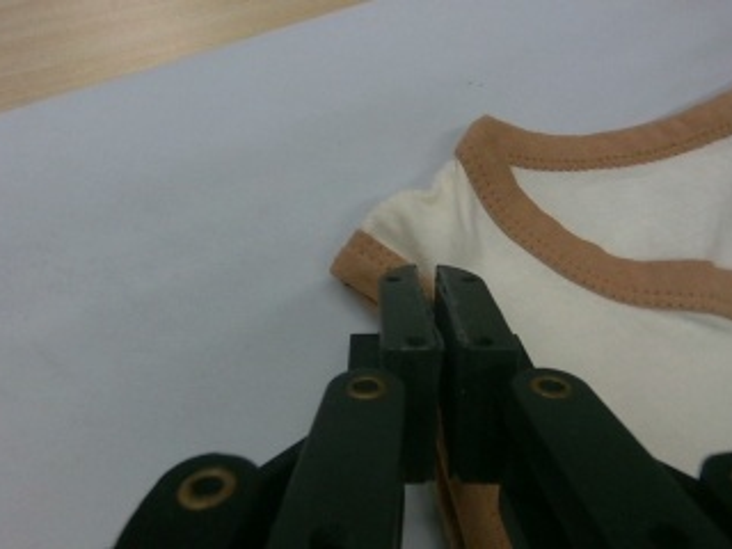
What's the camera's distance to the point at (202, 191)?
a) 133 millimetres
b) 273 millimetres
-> a
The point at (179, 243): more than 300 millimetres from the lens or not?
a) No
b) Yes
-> a
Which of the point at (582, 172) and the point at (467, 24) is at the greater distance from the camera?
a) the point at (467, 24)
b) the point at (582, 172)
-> a
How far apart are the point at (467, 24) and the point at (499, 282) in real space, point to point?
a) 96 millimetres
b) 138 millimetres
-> a
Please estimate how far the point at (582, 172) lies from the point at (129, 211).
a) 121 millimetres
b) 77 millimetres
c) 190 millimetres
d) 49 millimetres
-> a
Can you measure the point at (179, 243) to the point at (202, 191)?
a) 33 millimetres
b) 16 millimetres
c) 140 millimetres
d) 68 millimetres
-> b
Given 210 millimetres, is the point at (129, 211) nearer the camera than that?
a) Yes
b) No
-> a
